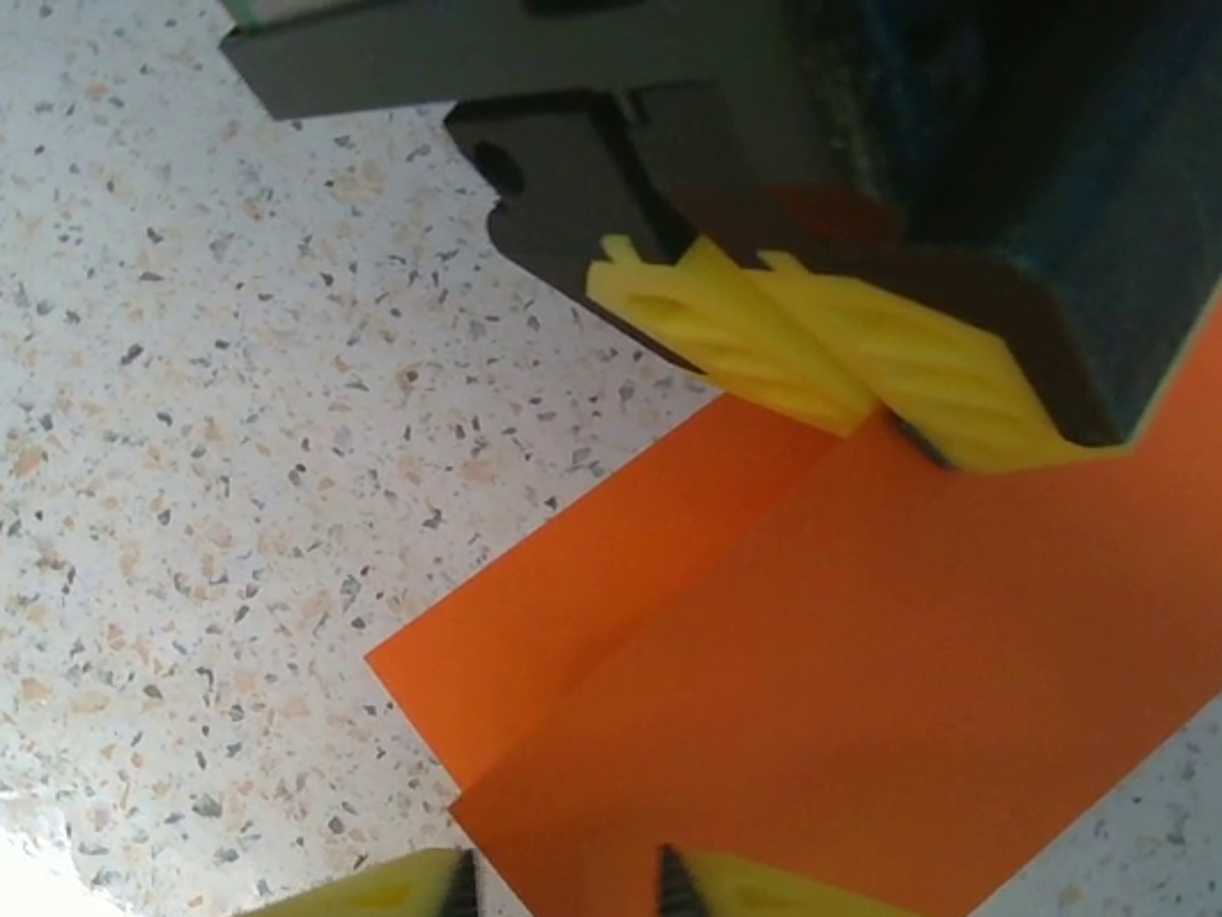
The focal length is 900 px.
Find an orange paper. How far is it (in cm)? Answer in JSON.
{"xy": [908, 679], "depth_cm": 11.1}
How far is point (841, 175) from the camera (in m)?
0.053
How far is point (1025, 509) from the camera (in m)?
0.114
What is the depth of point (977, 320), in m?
0.065
